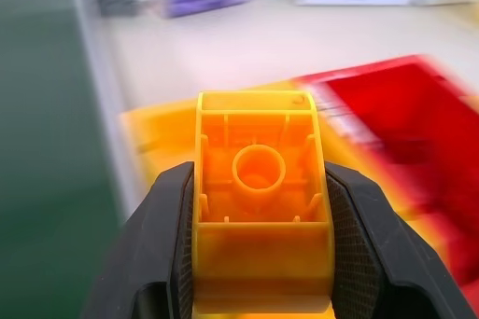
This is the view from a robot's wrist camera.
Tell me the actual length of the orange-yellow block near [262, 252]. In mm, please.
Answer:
Around 55 millimeters, longest side.
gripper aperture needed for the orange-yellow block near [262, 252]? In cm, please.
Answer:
roughly 2.9 centimeters
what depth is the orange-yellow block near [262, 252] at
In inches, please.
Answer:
Somewhere near 2.9 inches.
